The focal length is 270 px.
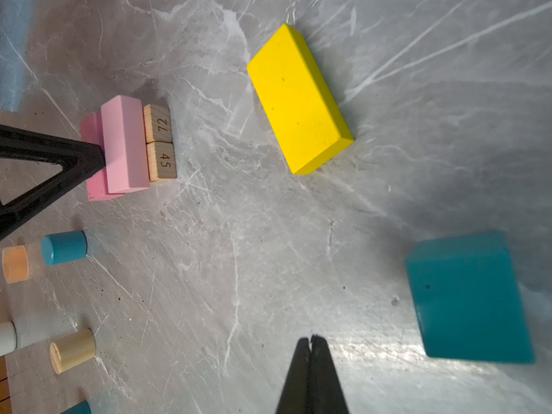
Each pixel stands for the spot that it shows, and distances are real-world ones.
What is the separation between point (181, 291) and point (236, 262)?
2.64 inches

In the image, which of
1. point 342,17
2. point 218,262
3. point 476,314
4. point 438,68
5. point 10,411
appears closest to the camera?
point 476,314

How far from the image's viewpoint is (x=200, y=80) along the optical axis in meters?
0.190

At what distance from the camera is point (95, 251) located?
0.315 m

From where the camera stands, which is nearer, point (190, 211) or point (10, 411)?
point (190, 211)

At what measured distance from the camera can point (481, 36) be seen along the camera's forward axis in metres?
0.089

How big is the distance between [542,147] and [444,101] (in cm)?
3.6

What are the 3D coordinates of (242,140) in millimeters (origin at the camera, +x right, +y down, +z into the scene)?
(-19, -38, 170)

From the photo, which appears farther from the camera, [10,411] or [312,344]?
[10,411]

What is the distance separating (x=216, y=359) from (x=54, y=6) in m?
0.401

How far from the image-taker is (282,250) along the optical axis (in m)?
0.157

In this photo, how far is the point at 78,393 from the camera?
379mm

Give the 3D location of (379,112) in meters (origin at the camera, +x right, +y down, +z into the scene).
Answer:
(0.046, -0.039, 0.115)

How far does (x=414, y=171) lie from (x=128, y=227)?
0.247 m

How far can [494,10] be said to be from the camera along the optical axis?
8.6 cm

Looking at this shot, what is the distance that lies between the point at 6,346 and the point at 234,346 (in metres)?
0.571

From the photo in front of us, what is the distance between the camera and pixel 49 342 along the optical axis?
43.6 cm

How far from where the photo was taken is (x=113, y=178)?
20.9 centimetres

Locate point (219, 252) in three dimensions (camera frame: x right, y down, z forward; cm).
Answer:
(-3.6, 2.8, 19.2)

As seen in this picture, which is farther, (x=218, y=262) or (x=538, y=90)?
(x=218, y=262)

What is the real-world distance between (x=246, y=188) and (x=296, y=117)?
0.059 metres

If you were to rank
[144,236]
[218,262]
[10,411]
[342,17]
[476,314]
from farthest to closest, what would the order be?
[10,411] → [144,236] → [218,262] → [342,17] → [476,314]

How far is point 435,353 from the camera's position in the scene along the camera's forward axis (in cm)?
8.2
